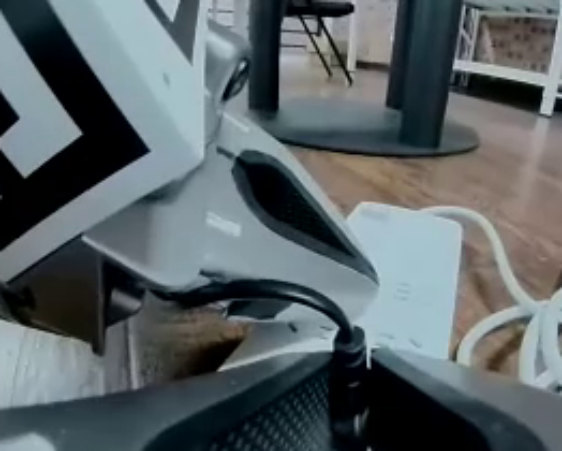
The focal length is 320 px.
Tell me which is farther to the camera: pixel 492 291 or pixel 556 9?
pixel 556 9

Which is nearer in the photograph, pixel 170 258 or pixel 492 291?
pixel 170 258

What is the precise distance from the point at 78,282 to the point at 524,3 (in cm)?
197.4

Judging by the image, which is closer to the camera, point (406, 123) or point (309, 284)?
point (309, 284)

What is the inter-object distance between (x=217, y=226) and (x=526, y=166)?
53.6cm

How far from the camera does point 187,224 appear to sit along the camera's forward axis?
11.3cm

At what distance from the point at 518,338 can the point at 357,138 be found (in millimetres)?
424

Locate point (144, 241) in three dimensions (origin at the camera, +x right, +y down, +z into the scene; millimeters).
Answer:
(-49, 6, 116)

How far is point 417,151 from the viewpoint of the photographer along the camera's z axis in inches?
18.15

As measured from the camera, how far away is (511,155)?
47.5cm

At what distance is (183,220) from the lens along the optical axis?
0.113 m

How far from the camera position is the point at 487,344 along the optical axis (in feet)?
0.508

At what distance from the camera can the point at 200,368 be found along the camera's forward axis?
0.545 feet

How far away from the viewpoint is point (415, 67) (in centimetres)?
42.5

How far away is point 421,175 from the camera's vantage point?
392 millimetres

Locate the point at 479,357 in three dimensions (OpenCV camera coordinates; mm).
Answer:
(105, 77, 149)

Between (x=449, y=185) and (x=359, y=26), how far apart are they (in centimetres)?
306.9

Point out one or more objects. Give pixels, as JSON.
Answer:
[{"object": "stiff black lamp plug", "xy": [348, 396]}]
